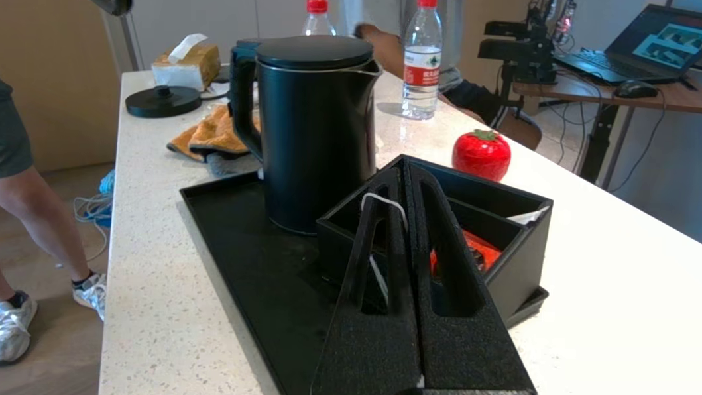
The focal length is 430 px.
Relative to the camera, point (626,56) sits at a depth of 1.265 metres.
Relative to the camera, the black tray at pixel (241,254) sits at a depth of 0.448 metres.
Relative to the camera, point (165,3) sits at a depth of 1.874 metres.
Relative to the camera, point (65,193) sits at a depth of 2.288 metres.
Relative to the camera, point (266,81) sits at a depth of 0.411 metres.
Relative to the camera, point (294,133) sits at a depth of 0.419 metres.
